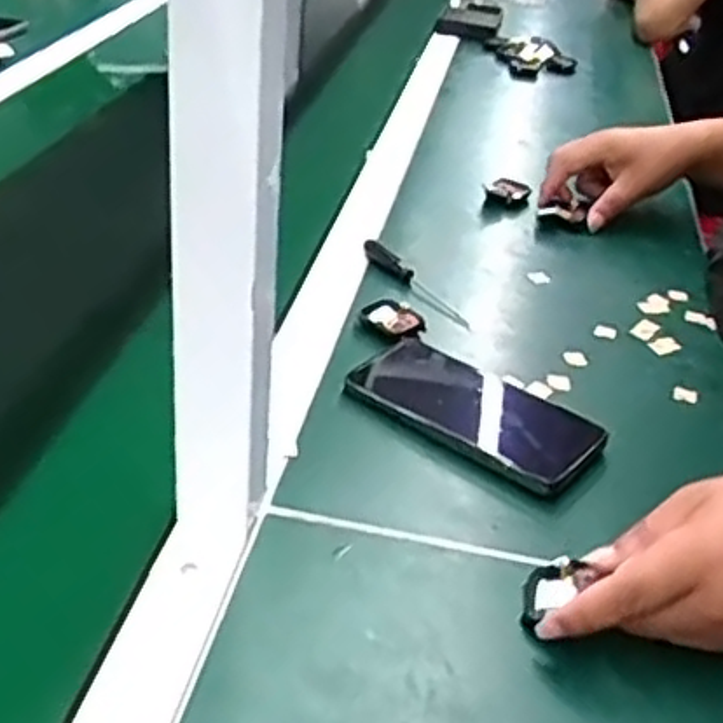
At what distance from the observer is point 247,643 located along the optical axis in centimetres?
49.0

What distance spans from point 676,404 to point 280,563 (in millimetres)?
324

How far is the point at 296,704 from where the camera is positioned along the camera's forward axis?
0.462 meters

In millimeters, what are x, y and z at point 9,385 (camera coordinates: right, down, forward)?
(-449, 29, 1285)

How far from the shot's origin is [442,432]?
0.624 metres

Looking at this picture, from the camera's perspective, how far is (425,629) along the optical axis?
502 millimetres

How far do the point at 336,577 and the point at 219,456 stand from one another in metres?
0.089

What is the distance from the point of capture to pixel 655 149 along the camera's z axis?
921 mm

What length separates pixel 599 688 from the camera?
0.478 meters

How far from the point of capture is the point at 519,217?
932mm

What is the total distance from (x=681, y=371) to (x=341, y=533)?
32.2cm

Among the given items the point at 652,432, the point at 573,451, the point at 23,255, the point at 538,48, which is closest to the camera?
the point at 573,451

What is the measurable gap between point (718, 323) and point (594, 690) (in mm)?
407

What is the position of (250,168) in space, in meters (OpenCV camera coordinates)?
(-0.047, -0.082, 0.421)

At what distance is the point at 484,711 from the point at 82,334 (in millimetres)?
937

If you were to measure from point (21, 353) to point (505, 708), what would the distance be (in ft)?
3.207

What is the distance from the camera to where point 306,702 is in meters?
0.462

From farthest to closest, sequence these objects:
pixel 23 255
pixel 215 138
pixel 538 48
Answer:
pixel 538 48, pixel 23 255, pixel 215 138

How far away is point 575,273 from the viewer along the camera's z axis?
2.841ft

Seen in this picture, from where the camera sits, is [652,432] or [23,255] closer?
[652,432]

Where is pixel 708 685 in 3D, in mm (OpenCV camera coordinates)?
(168, 157, 483)

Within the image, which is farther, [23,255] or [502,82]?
[502,82]

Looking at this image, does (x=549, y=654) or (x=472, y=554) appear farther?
(x=472, y=554)
